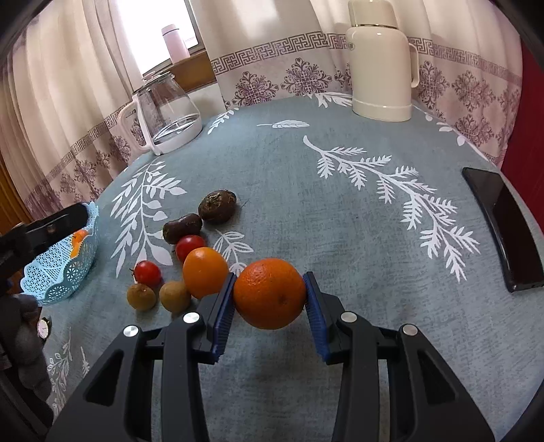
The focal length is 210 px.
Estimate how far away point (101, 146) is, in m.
0.59
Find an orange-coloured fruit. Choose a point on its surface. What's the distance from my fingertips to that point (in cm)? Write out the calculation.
Where the fingertips would meet: pixel (272, 282), depth ≈ 12.9 cm
Orange-coloured fruit: pixel (269, 289), depth ≈ 9.6 cm
Ahead = object depth − fingertip depth = 9.6 − 12.9 = -3.3 cm
Right of the fingertips ≈ -0.2 cm
Down from the fingertips ≈ -0.6 cm
Straight-line distance = √(ahead² + right² + down²) = √((-3.3)² + (-0.2)² + (-0.6)²) = 3.4 cm
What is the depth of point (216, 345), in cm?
6.6
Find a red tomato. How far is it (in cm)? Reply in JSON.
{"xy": [187, 243], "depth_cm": 17.4}
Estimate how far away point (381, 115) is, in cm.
30.0
